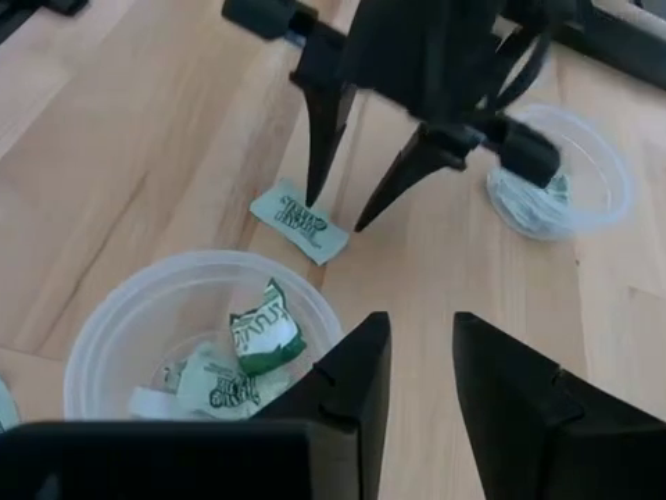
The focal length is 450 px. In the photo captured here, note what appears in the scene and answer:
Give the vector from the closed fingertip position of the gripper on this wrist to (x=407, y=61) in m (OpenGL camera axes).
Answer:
(0.007, 0.090, -0.059)

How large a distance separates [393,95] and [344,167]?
14.7 cm

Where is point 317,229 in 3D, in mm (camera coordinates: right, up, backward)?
(-9, 13, -286)

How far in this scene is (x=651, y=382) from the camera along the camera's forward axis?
295mm

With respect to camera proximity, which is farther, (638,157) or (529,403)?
(638,157)

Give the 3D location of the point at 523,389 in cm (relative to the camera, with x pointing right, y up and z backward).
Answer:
(2.9, -2.1, -6.4)

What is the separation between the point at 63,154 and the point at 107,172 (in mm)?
26

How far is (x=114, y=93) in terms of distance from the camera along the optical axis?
0.304m

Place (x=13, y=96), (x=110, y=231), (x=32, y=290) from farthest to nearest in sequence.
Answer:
(x=13, y=96) → (x=110, y=231) → (x=32, y=290)

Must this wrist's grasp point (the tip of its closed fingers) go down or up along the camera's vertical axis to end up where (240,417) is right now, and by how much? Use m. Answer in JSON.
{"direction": "down", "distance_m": 0.058}

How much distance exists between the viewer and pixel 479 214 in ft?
1.085

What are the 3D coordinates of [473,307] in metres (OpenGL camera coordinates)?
(0.094, -0.038, -0.289)

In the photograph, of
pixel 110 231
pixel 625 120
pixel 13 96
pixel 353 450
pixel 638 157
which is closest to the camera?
pixel 353 450

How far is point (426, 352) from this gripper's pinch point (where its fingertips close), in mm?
168

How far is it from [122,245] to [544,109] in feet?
0.982

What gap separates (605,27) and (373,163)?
39.8 cm

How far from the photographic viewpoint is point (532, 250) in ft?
1.069

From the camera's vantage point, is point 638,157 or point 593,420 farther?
point 638,157

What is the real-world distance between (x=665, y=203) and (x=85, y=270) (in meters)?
0.474

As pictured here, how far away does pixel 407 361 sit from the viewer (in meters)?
0.260

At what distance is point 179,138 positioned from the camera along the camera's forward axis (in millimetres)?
299

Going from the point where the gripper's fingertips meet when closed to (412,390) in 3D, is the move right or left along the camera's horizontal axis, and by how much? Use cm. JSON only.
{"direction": "right", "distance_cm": 2.5}

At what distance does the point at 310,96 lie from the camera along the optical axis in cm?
23.5

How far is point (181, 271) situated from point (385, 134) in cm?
20.8

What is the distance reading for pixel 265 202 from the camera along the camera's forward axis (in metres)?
0.287

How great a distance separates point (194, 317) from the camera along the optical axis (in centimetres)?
24.4

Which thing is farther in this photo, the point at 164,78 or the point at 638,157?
the point at 638,157
